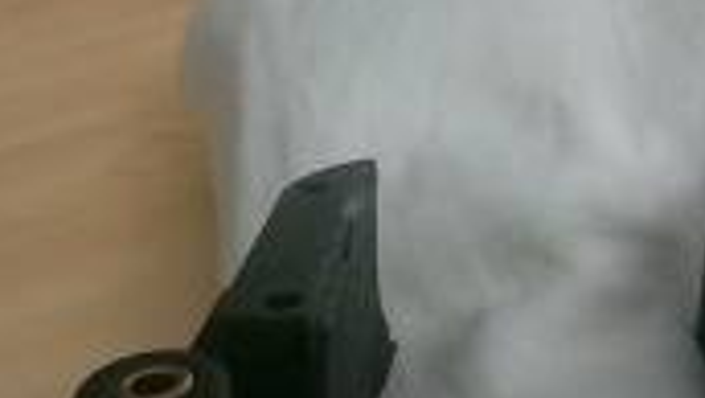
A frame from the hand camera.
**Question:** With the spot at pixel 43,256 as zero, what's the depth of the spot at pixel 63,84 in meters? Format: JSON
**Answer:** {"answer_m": 0.031}

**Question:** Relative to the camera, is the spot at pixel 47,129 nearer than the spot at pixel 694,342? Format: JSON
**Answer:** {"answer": false}

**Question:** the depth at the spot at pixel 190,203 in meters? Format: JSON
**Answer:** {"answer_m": 0.190}

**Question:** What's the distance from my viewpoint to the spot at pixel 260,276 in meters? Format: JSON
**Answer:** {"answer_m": 0.083}

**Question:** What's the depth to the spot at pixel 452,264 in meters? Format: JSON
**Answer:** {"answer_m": 0.125}

